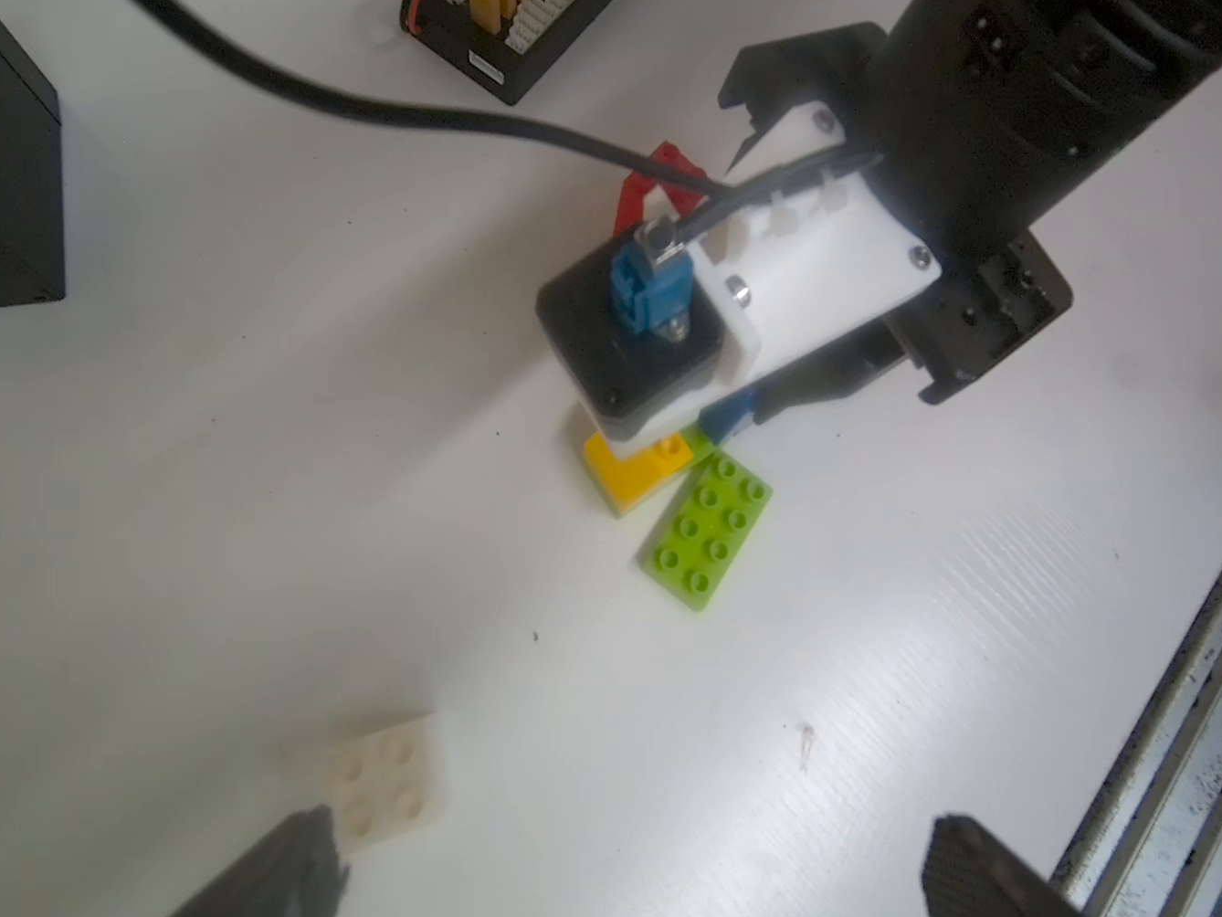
* **width (the cream-white square plastic brick at x=382, y=766):** 3.3 cm.
* **the cream-white square plastic brick at x=382, y=766 depth from viewpoint:** 19.9 cm.
